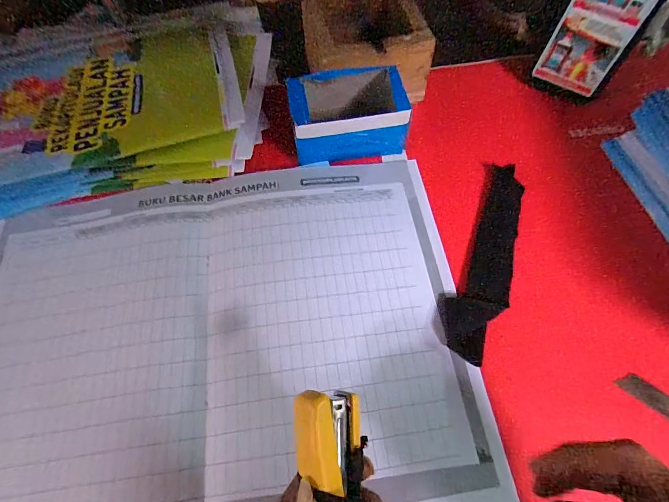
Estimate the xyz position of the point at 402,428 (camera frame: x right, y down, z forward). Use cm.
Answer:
(5.1, 13.4, 27.5)

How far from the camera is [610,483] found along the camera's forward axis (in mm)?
188

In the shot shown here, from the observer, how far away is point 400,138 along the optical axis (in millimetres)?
387

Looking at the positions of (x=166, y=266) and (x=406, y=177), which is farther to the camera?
(x=406, y=177)

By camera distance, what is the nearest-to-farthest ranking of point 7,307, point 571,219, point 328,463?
point 328,463, point 7,307, point 571,219

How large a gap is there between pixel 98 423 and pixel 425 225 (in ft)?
1.059

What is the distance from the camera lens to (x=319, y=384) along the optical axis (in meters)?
0.288

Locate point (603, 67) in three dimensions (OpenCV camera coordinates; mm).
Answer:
(290, -198, 393)

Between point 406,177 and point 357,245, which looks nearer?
point 357,245

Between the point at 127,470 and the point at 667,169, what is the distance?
539 millimetres

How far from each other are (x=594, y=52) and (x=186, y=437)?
1.772ft

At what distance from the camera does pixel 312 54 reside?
14.44 inches

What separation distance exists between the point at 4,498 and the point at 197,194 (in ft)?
0.922

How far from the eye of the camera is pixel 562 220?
1.275ft

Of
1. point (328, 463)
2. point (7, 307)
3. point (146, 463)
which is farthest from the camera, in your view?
point (7, 307)

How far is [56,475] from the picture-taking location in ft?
0.880

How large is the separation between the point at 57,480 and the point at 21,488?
0.026m

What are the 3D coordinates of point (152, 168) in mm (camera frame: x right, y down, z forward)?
(-194, -88, 388)

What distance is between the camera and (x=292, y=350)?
298mm

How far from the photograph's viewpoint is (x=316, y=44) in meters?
0.362

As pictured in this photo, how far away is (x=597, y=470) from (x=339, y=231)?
0.812ft

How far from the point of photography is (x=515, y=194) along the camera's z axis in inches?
14.48
